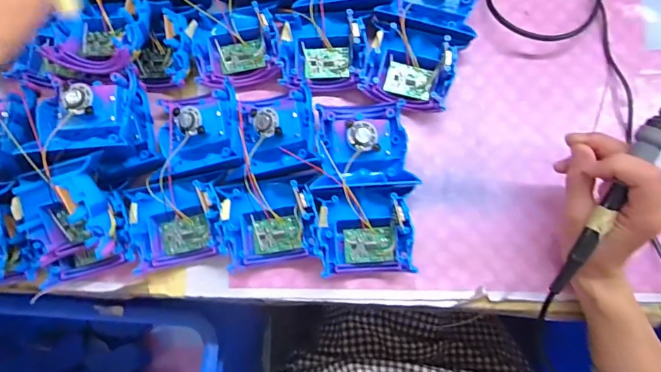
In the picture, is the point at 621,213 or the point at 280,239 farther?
the point at 280,239

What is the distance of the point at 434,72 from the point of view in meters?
0.403

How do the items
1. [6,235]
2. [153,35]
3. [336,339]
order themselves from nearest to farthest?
[6,235] < [153,35] < [336,339]

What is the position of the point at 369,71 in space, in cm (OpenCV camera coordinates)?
(3.7, -10.9, 40.9)

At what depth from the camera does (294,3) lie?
421 millimetres

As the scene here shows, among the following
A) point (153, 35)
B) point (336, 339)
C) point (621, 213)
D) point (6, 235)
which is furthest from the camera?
point (336, 339)

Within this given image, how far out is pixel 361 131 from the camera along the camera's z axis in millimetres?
382

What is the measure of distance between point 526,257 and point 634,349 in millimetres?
108

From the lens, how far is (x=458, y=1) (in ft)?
1.371

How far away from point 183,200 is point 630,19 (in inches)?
18.82

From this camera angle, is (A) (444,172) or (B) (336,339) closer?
(A) (444,172)

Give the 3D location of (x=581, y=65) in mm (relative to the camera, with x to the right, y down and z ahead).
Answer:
(251, -120, 429)

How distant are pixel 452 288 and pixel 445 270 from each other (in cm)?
1.8

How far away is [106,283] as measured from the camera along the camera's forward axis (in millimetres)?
412

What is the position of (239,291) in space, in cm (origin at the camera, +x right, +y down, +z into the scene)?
(-8.6, 10.0, 40.5)

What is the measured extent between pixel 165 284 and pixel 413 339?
309mm

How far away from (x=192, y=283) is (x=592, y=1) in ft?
1.583

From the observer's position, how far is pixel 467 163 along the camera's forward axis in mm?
416

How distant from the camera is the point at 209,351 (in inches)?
19.59

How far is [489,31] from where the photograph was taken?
0.434 m

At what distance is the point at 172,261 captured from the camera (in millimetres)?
392

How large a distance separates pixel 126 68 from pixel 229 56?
0.317 feet

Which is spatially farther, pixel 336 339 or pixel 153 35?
pixel 336 339
